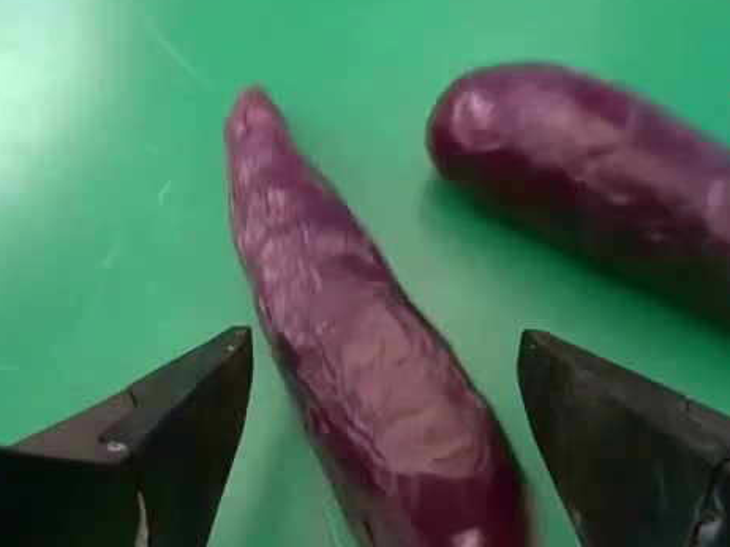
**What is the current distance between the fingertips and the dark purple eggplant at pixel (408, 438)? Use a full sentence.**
The dark purple eggplant at pixel (408, 438) is located 0.024 m from the end effector's fingertips.

